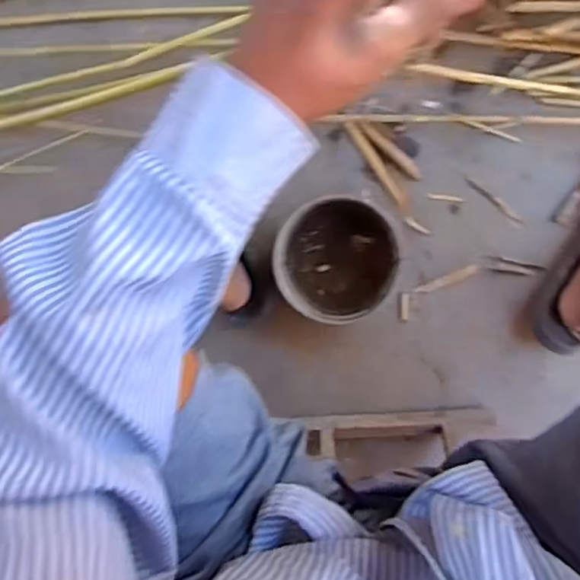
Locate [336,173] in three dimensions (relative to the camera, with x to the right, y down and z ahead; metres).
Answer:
(0.064, -0.158, 0.828)

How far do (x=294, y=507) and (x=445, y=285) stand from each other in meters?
0.477

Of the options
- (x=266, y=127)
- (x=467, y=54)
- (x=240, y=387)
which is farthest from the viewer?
(x=467, y=54)

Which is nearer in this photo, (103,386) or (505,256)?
(103,386)

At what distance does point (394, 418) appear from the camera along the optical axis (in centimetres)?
82.8

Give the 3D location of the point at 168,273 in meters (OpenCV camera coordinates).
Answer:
(-0.060, -0.008, 0.299)

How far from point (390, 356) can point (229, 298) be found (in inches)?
9.58

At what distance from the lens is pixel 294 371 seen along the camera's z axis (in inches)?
34.08

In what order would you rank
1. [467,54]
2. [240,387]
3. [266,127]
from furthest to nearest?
[467,54] → [240,387] → [266,127]

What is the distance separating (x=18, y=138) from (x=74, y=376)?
0.881 metres

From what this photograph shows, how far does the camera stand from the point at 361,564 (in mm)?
390

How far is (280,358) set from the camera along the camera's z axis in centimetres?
85.8

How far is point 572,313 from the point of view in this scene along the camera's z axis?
761 millimetres

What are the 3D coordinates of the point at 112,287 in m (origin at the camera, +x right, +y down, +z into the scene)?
(-0.086, -0.001, 0.293)

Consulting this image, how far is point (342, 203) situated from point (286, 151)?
50.7 centimetres

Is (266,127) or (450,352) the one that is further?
(450,352)

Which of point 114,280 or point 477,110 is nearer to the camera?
point 114,280

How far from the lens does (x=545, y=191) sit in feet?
2.675

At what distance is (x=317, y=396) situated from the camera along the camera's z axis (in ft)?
2.875

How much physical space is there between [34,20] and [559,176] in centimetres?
75.8

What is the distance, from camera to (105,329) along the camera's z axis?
11.69 inches

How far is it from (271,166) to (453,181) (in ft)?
1.840

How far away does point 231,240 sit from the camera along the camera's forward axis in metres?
0.313
